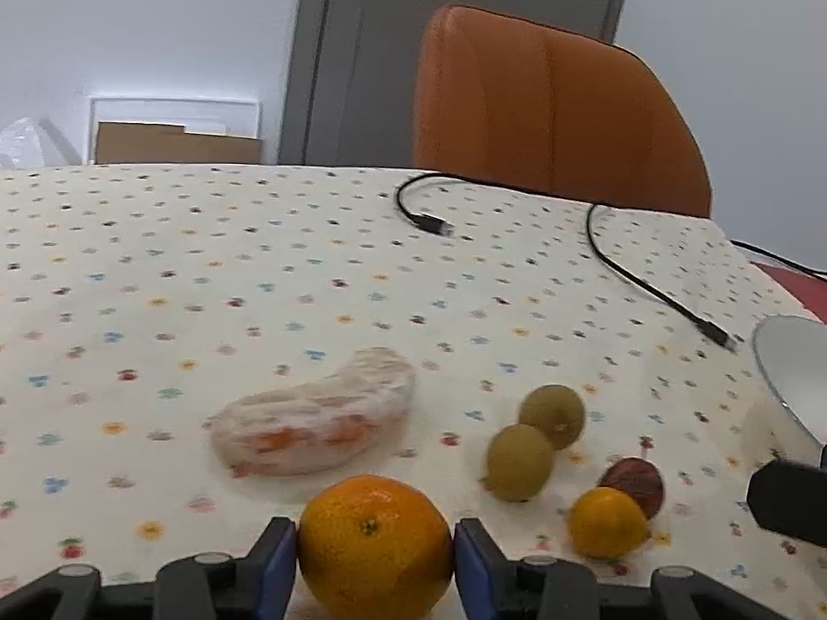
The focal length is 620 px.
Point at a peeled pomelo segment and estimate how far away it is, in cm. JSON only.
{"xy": [315, 421], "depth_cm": 20.4}
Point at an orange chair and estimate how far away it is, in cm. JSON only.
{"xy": [553, 110], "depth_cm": 66.6}
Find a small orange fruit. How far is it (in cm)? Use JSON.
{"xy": [608, 524], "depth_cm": 19.1}
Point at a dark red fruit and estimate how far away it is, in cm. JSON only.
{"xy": [634, 484], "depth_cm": 20.9}
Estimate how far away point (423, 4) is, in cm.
141.3
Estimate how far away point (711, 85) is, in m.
1.17
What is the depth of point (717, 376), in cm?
32.2
